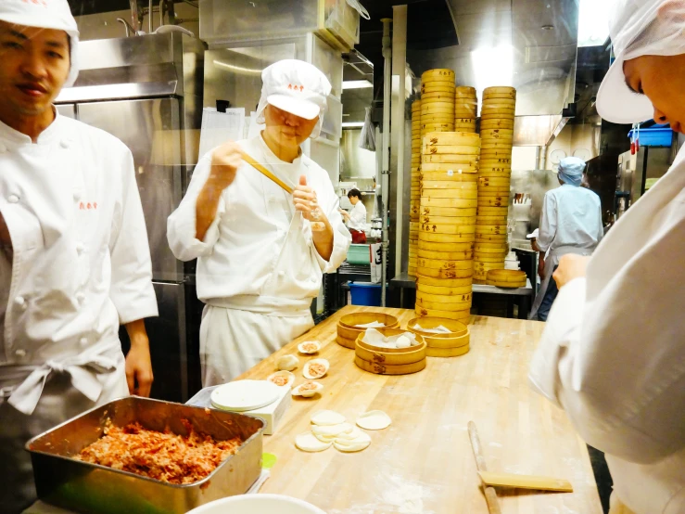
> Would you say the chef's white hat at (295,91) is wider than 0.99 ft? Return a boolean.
False
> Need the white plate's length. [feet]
0.6
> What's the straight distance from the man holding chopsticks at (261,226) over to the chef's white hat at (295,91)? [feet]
1.5
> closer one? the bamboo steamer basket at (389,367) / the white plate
white plate
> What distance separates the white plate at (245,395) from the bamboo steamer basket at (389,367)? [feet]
1.8
